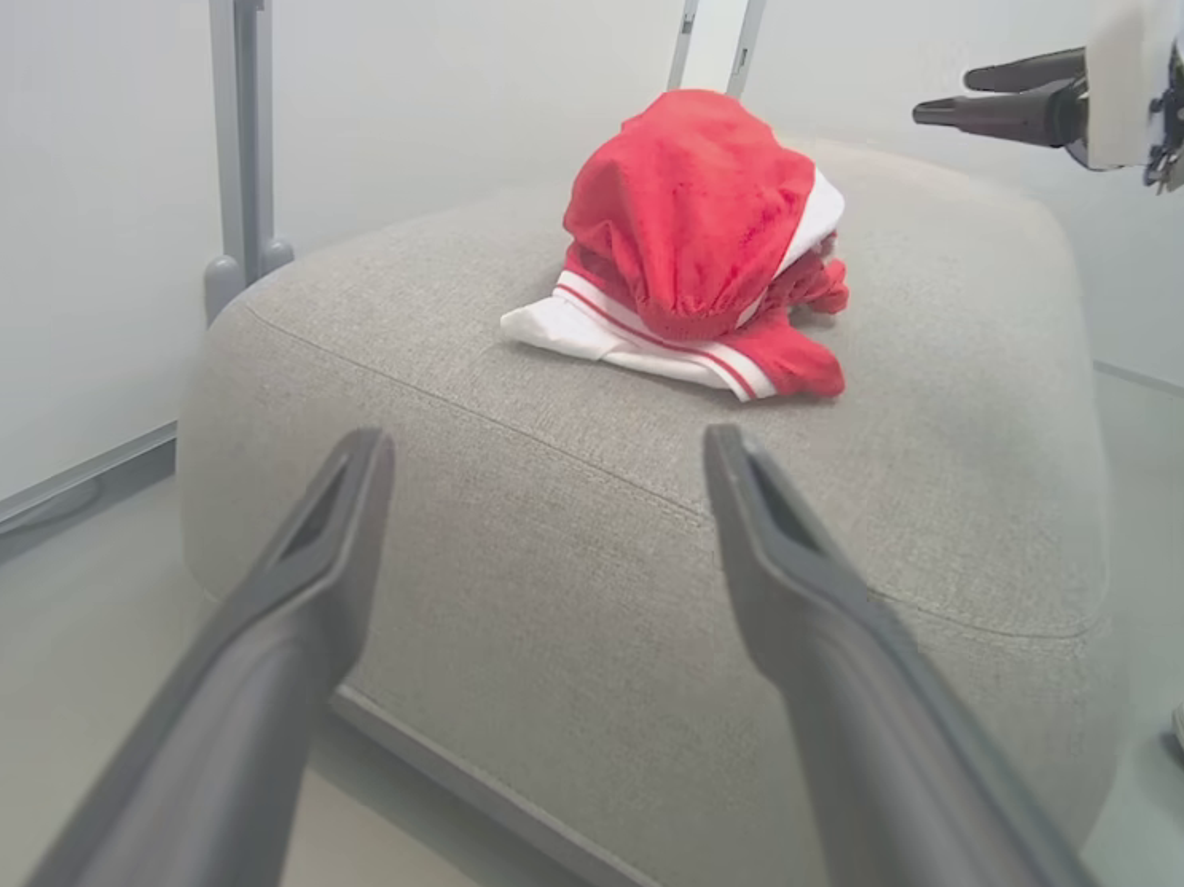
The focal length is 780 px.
Measure the width of the clothing from the image.
=> 17.3cm
Along the viewing direction, how far away is the seat?
=> 37.4cm
